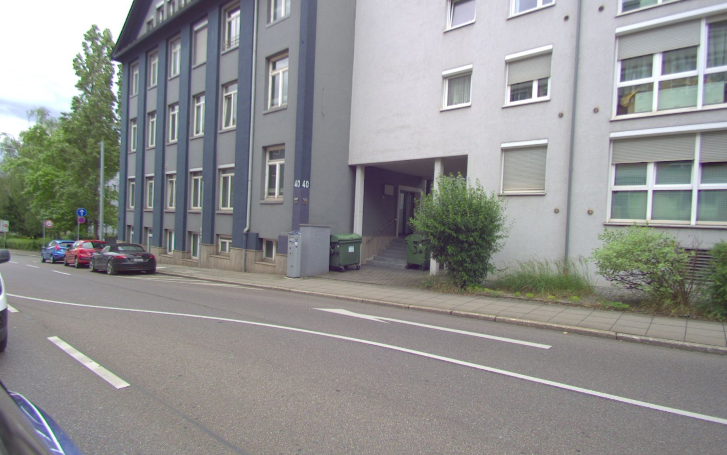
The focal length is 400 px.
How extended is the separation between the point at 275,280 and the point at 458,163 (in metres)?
8.66

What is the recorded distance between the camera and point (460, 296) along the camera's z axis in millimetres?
10019

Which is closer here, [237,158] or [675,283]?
[675,283]

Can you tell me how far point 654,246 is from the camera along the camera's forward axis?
8.05 m

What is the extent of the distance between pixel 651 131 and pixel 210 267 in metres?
17.9

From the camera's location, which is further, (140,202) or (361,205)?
(140,202)

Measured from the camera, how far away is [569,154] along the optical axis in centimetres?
1135

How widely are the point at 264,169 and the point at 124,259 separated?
6950 millimetres

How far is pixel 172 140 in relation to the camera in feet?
77.1

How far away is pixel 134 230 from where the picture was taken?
2552cm

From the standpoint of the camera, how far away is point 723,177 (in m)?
9.45

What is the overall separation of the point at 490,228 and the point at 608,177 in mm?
3626

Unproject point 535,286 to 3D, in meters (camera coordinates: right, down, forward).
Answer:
(4.33, 1.44, 9.98)

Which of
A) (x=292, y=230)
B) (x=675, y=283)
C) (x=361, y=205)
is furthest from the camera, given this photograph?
(x=361, y=205)

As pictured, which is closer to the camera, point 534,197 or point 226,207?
point 534,197

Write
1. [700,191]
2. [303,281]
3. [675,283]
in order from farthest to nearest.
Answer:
1. [303,281]
2. [700,191]
3. [675,283]

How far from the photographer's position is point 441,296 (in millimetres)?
10365

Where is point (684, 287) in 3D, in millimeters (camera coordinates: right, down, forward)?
(6484, 1176, 8050)

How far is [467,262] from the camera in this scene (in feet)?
34.8

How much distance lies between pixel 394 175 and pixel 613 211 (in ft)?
34.4

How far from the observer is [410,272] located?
616 inches

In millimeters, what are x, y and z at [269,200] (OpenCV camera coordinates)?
(-4004, -1123, 16793)

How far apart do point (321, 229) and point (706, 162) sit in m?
11.4
